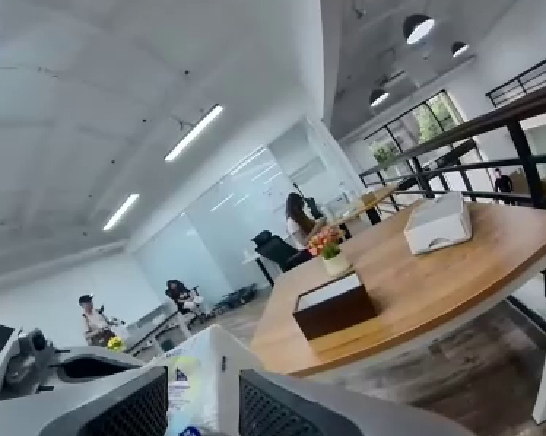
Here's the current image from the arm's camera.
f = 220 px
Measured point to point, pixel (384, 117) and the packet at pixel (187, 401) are 23 feet apart.
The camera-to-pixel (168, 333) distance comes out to 11 feet.
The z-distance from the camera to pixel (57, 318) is 8 feet.
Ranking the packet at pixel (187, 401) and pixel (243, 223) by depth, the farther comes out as pixel (243, 223).
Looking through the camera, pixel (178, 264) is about 15 feet away.
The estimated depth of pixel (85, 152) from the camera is 9 feet.
